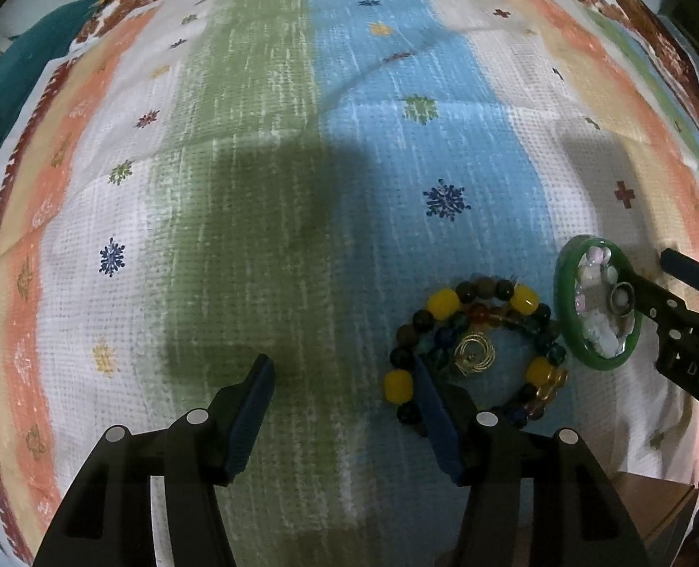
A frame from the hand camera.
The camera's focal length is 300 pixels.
Estimate the distance from the camera to the spot at pixel (445,294). [inches] Reply in plain English.
The distance between the lens and the spot at pixel (445,294) is 4.8 in.
If I'm looking through this camera, how far away is the spot at pixel (306,392)? [inches] Reply in plain English.
The distance from the camera to the spot at pixel (306,392) comes out to 4.5 in.
I'd like the distance from the camera to the spot at pixel (358,294). [inches] Reply in plain English.
The spot at pixel (358,294) sits 4.9 in from the camera.
